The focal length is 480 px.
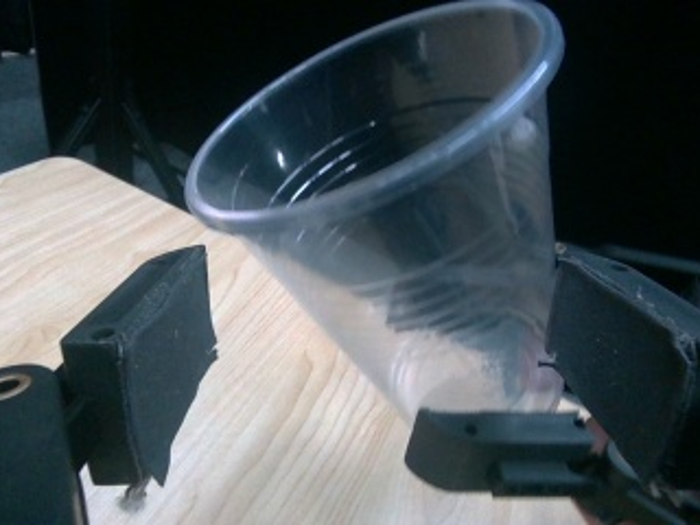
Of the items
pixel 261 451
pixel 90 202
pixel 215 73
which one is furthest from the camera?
pixel 215 73

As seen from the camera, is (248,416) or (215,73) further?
(215,73)

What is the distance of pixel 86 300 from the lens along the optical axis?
0.354 metres

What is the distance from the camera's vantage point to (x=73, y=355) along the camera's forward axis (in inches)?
3.00

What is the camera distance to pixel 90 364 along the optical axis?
77 mm

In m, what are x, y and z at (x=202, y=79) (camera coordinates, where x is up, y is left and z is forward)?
(0.477, 0.386, 1.228)

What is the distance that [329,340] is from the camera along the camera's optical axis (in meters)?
0.389

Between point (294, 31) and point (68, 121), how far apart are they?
73.2 cm

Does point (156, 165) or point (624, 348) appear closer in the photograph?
point (624, 348)

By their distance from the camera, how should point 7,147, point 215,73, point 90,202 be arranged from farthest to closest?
point 7,147 → point 215,73 → point 90,202

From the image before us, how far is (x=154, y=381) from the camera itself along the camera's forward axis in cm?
8.7

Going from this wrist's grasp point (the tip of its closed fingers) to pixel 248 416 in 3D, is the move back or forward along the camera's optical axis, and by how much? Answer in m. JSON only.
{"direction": "forward", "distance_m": 0.200}

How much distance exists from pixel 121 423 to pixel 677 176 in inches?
37.68

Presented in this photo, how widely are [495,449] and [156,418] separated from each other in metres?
0.064

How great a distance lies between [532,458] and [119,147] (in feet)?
4.979

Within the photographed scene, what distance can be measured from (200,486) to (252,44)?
1068 mm

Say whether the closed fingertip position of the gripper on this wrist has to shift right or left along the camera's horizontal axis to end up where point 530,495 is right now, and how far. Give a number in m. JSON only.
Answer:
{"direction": "right", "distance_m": 0.030}

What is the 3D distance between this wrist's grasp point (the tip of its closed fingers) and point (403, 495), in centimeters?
23.4

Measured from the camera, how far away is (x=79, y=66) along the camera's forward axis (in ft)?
4.133

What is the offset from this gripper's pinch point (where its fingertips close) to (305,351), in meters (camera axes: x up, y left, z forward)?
(-0.062, 0.042, 0.260)

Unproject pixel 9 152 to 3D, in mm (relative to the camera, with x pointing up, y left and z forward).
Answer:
(360, 1109, 1507)

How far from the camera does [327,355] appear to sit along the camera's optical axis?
375mm

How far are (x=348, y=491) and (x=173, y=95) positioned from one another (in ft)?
4.169

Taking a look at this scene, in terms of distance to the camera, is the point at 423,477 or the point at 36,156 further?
the point at 36,156

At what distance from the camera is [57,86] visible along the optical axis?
4.119 feet

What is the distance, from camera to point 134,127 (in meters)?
1.317

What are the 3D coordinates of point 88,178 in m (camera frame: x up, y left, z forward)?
(0.086, 0.268, 0.478)
